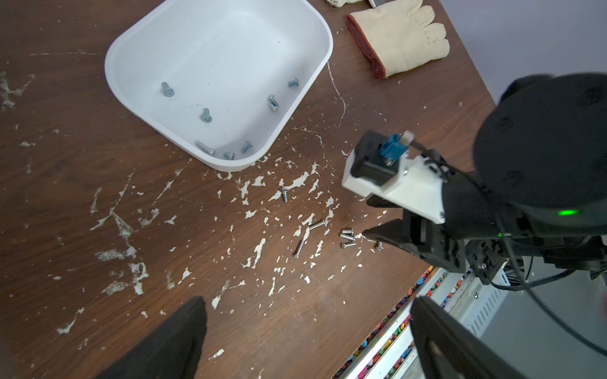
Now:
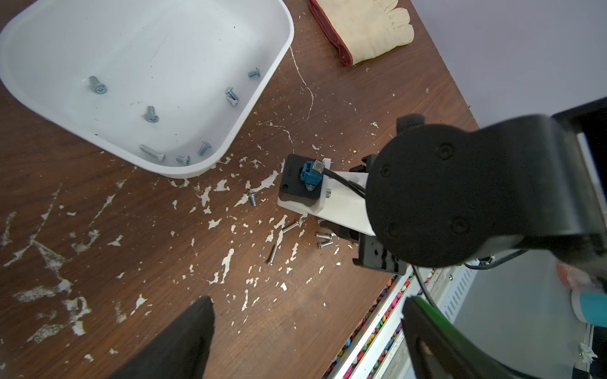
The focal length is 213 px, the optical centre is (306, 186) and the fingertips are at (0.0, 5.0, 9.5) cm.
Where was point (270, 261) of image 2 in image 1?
[296, 254]
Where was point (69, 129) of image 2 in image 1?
[148, 122]
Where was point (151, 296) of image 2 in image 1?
[195, 271]
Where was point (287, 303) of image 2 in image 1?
[309, 295]
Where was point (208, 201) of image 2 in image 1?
[247, 194]
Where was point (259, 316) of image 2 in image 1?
[283, 303]
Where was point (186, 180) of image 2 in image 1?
[230, 174]
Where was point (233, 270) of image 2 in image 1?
[263, 257]
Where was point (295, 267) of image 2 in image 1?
[319, 263]
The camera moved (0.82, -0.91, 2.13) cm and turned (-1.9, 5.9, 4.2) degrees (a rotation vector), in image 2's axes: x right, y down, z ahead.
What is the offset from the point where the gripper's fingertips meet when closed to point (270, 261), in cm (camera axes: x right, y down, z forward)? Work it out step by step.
Same point in image 1: (296, 254)
Lens distortion: small
With the camera's turn undone = (296, 254) rotated by (1.9, -5.9, -4.2) degrees = (279, 248)
Disparity in y = 248 - 261 = -13 px
Pixels from centre = 248 - 186 = 62 px
Depth = (focal length × move down - pixels from centre × move ahead) / disparity = (213 × (-0.91) - 62 × 2.13) / (-13) = (-193.83 - 132.06) / (-13) = -325.89 / (-13) = 25.1 cm
Right of the camera ≈ -4.2 cm
Down from the camera ≈ 8.3 cm
From the fingertips = (right, down, depth) - fingertips = (-4.2, 8.3, 25.1) - (0.0, 5.0, 9.5) = (-4.2, 3.3, 15.6) cm
Would the fingertips close on that exact spot? no
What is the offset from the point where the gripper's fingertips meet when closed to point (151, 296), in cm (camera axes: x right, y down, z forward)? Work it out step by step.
Same point in image 1: (195, 271)
Lens distortion: small
With the camera's turn undone = (195, 271) rotated by (1.9, -5.9, -4.2) degrees = (174, 277)
Disparity in x = 174 - 151 = 23 px
Pixels from centre = 174 - 306 = -132 px
Depth = (focal length × move right - pixels from centre × move ahead) / disparity = (213 × 0.82 - (-132) × 2.13) / 23 = (174.66 - (-281.16)) / 23 = 455.82 / 23 = 19.8 cm
Right of the camera ≈ -14.4 cm
Down from the camera ≈ 9.6 cm
From the fingertips = (right, down, depth) - fingertips = (-14.4, 9.6, 19.8) - (0.0, 5.0, 9.5) = (-14.4, 4.6, 10.3) cm
Would the fingertips close on that exact spot? no
